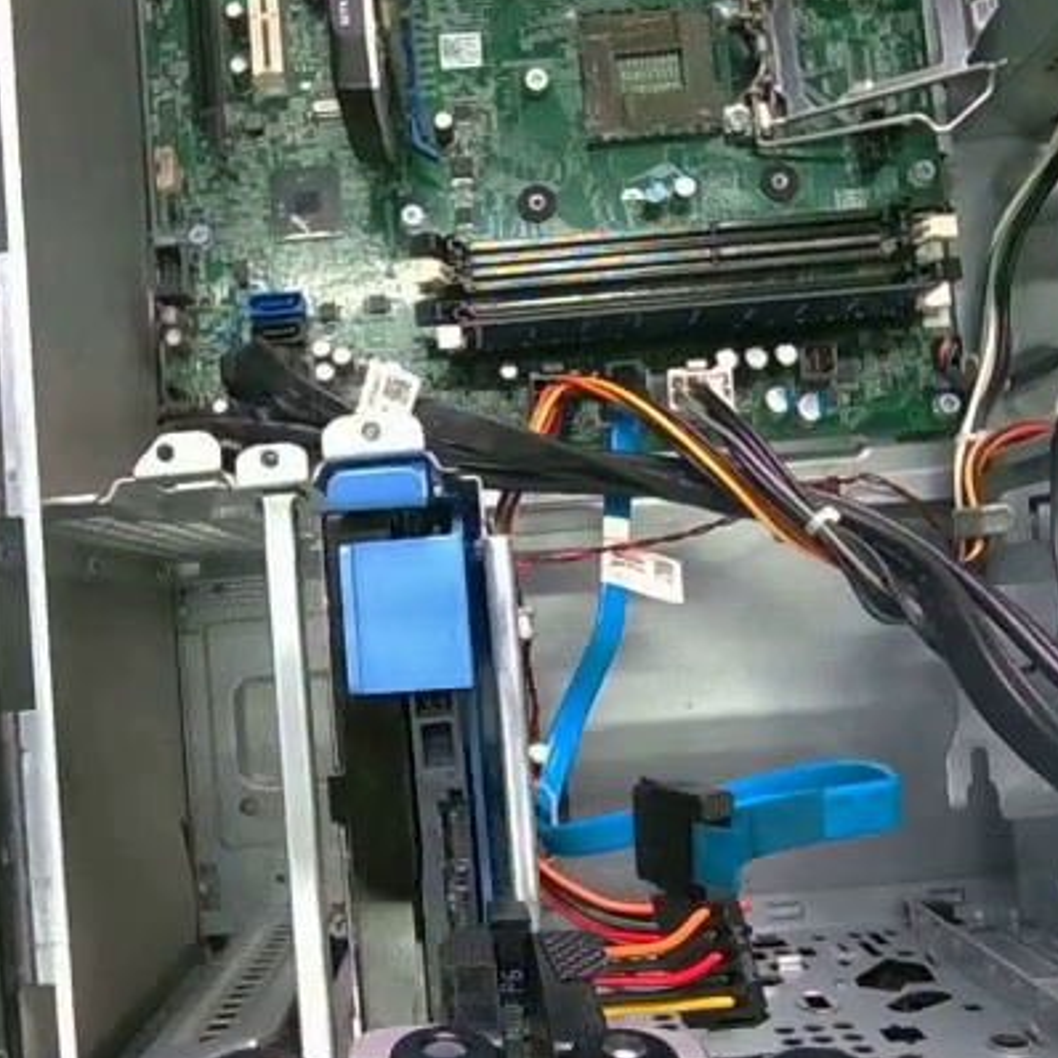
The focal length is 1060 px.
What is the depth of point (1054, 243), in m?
0.326
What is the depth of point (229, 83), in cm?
33.0
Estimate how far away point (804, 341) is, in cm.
31.8
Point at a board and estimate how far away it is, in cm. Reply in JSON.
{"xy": [511, 9], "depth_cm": 33.0}
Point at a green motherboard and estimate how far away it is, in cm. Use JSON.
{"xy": [503, 190], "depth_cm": 32.7}
